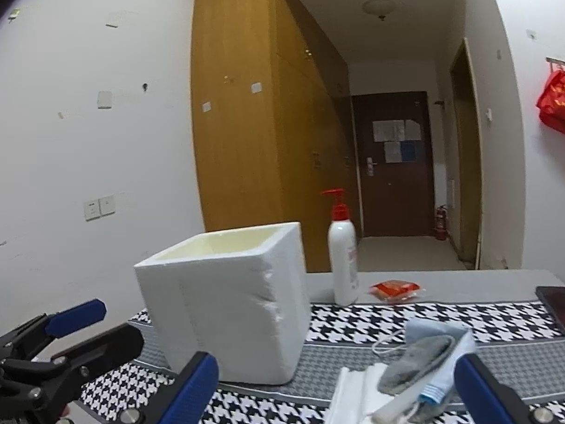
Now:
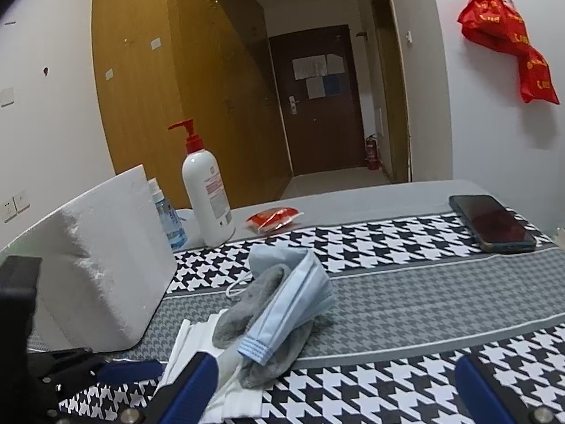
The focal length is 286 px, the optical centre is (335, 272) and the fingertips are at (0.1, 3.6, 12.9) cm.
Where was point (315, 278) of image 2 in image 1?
[472, 348]
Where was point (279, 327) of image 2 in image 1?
[451, 379]
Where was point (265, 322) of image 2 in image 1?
[443, 375]
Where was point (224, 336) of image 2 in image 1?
[391, 384]
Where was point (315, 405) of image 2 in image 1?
out of view
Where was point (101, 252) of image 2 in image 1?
[281, 298]
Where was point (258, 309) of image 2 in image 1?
[426, 366]
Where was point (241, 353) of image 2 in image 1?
[425, 397]
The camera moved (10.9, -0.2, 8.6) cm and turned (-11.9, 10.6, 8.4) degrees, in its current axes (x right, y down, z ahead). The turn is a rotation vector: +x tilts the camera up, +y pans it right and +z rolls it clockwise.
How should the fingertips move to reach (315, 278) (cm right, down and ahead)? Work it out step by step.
Same point in image 1: (472, 348)
Lens distortion: too large to triangulate
Estimated depth ≈ 20.4 cm
Right of the camera = (x − centre x) × depth / focal length = (315 − 335) × 20.4 / 286 = -1.4 cm
Down from the camera = (y − centre y) × depth / focal length = (278 − 272) × 20.4 / 286 = 0.4 cm
Offset = (right, down, depth) − fingertips = (-1.4, 0.4, 20.4) − (0.1, 3.6, 12.9) = (-1.5, -3.2, 7.5) cm
Is that point where the fingertips would close? no
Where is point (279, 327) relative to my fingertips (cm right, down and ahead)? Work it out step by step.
Same point in image 1: (451, 379)
Lens distortion: too large to triangulate
Estimated depth ≈ 18.5 cm
Right of the camera = (x − centre x) × depth / focal length = (279 − 335) × 18.5 / 286 = -3.6 cm
Down from the camera = (y − centre y) × depth / focal length = (327 − 272) × 18.5 / 286 = 3.6 cm
Offset = (right, down, depth) − fingertips = (-3.6, 3.6, 18.5) − (0.1, 3.6, 12.9) = (-3.7, 0.0, 5.6) cm
Is that point where the fingertips would close? no
